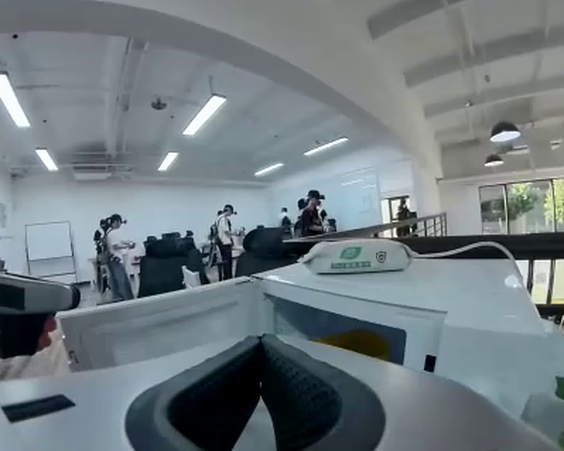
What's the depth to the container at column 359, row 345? roughly 0.424 m
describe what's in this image A wide-angle view over dark gripper fingers shows a white box-like object with a white and green item and a cable on top, in a bright white room with several people standing in the background.
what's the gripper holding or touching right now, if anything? Nothing visible
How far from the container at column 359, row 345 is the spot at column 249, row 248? roughly 0.888 m
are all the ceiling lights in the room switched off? No, several long ceiling lights are lit.
